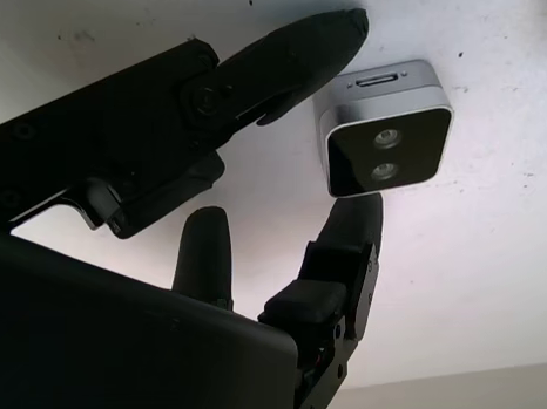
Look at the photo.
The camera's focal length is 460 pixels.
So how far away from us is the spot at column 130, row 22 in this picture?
The spot at column 130, row 22 has a depth from the camera of 138 millimetres.
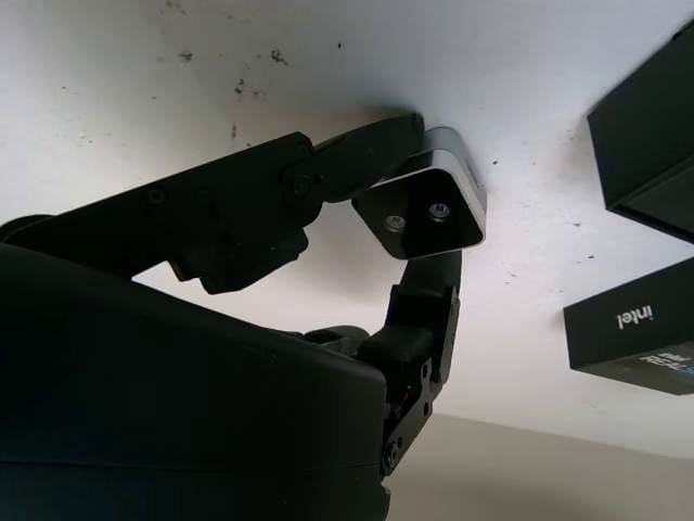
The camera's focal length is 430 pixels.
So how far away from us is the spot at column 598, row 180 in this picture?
The spot at column 598, row 180 has a depth from the camera of 168 millimetres.
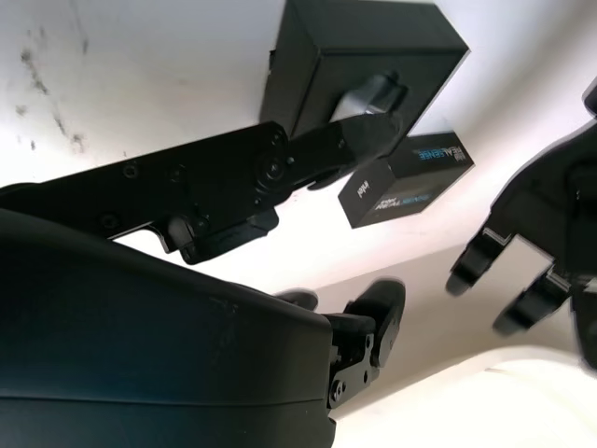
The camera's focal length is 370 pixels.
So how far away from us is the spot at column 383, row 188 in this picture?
The spot at column 383, row 188 has a depth from the camera of 308 millimetres.
